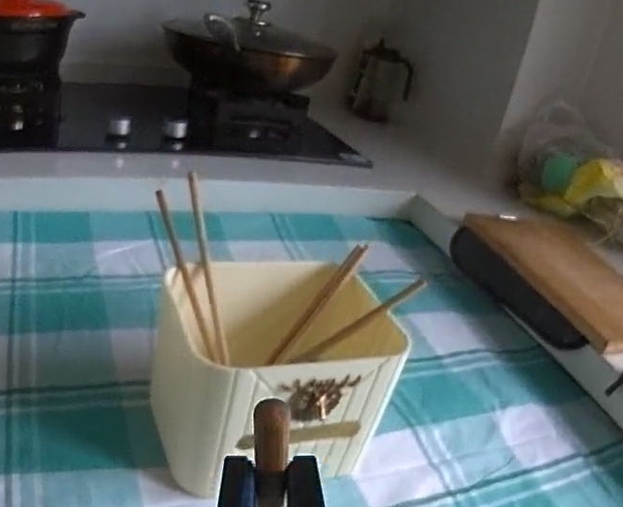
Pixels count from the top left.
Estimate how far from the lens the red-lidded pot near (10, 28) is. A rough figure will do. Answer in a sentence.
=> The depth of the red-lidded pot near (10, 28) is 771 mm.
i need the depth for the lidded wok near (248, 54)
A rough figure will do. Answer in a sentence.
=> In camera coordinates, the lidded wok near (248, 54) has a depth of 904 mm.
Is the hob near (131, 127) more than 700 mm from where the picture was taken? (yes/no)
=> yes
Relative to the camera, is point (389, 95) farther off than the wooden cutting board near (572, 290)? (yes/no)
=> yes
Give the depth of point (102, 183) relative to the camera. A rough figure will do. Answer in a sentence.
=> From the viewpoint of this photo, point (102, 183) is 718 mm away.
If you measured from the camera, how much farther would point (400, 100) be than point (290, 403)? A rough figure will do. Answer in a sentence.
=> The depth offset of point (400, 100) relative to point (290, 403) is 971 mm.
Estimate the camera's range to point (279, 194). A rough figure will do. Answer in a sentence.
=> The image puts point (279, 194) at a depth of 839 mm.
